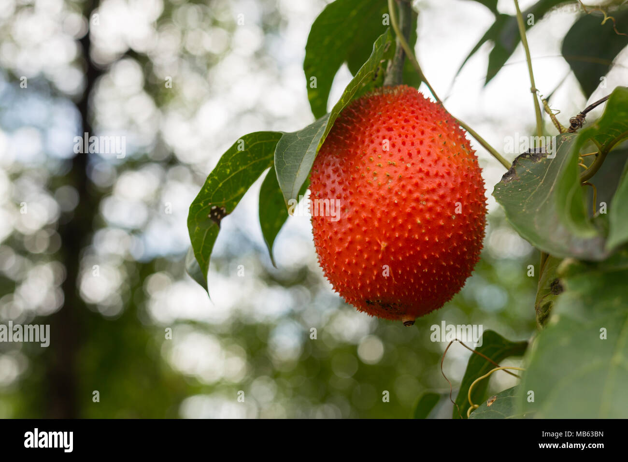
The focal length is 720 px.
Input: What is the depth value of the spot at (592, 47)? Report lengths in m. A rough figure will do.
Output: Roughly 0.54 meters
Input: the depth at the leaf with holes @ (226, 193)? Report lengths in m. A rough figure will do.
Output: Roughly 0.41 meters
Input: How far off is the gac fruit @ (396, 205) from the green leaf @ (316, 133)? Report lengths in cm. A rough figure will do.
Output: Roughly 6 centimeters
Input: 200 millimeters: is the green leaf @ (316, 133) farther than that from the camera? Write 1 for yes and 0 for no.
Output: 1
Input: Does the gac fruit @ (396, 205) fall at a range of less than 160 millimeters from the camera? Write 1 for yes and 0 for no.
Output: 0
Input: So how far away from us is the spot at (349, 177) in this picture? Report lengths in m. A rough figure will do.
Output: Roughly 0.40 meters
